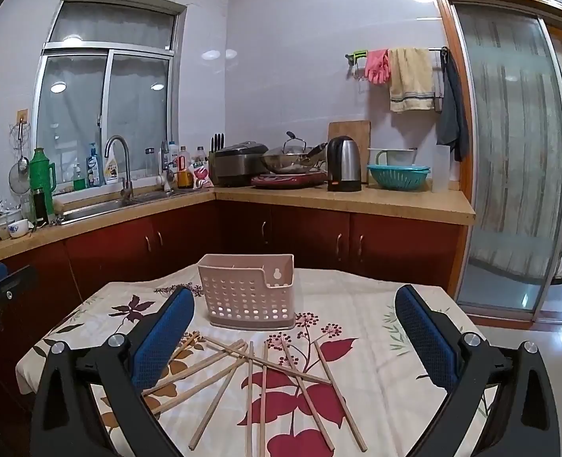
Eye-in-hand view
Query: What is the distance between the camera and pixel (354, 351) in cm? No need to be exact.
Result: 39cm.
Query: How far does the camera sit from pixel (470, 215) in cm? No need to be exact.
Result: 55cm.
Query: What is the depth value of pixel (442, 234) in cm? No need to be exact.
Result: 63cm.
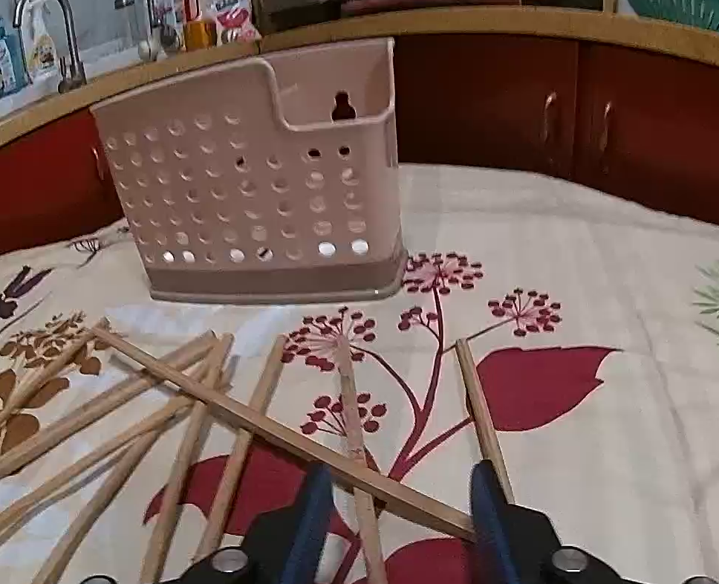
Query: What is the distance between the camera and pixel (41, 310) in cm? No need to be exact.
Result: 34cm.
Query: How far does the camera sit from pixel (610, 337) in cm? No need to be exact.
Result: 22cm.
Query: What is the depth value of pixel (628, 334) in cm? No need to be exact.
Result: 22cm.
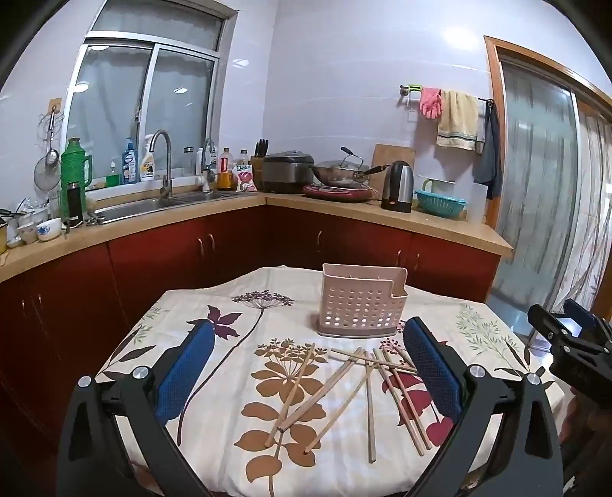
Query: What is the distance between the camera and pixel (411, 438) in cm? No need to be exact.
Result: 25cm.
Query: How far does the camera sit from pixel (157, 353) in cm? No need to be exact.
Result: 37cm.
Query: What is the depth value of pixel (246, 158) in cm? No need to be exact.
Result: 136cm.
